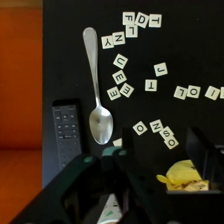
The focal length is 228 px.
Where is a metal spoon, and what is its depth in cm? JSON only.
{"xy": [101, 124], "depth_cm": 39.8}
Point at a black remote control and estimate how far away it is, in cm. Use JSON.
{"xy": [66, 134], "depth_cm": 40.0}
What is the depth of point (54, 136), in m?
0.421
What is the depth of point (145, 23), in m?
0.365
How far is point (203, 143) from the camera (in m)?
0.139
